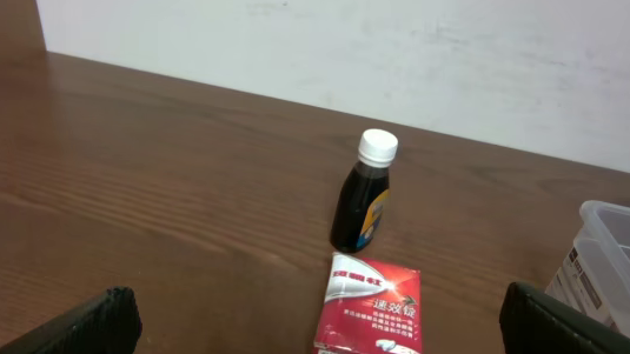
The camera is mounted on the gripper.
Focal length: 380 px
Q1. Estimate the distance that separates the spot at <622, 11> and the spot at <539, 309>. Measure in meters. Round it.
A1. Close to 0.57 m.

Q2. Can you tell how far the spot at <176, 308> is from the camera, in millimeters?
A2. Close to 278 mm.

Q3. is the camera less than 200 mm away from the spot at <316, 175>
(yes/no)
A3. no

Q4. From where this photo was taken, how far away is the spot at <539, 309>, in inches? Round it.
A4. Roughly 3 in from the viewpoint.

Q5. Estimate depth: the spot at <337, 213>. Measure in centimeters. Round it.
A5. About 34 cm from the camera.

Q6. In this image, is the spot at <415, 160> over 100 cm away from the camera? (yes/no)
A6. no

